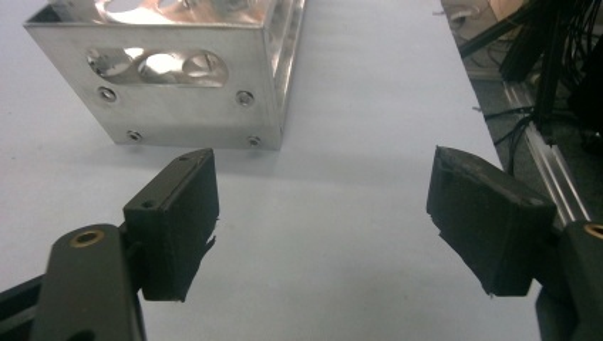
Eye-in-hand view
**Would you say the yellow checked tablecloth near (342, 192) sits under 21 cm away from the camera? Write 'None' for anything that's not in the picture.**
None

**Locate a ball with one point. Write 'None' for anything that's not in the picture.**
None

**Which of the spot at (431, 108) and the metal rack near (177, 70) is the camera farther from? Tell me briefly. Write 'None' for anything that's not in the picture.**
The spot at (431, 108).

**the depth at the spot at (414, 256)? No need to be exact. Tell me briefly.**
That's 14 cm.

